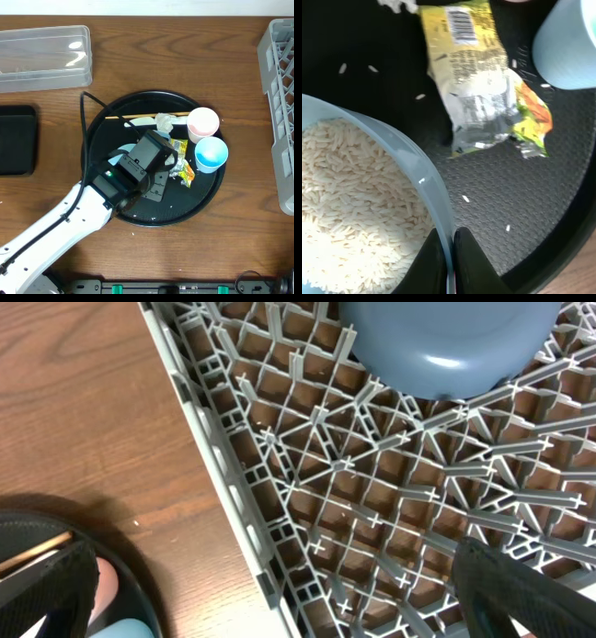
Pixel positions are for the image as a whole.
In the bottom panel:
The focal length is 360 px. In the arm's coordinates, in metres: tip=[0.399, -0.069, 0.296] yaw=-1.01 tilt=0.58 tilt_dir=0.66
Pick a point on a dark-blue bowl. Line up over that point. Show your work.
Dark-blue bowl: pixel (450, 309)
Going straight down, the gripper lands at: (290, 509)
Gap right in the picture ≈ 0.141 m
Gap up in the picture ≈ 0.177 m
Picture right, in the arm's axes = (cos(yaw), sin(yaw)) = (cos(-1.01), sin(-1.01)) = (0.532, -0.847)
Picture up, in the arm's axes = (-sin(yaw), cos(yaw)) = (0.847, 0.532)
Move = gap right × picture right + gap up × picture up = 0.141 × (0.532, -0.847) + 0.177 × (0.847, 0.532) = (0.225, -0.025) m
Goal = tip + move = (0.399, -0.069) + (0.225, -0.025) = (0.624, -0.094) m
Length of the move = √(0.225² + (-0.025)²) = 0.226 m
Already lined up (within 0.02 m)? 0.226 ≥ 0.02, so no
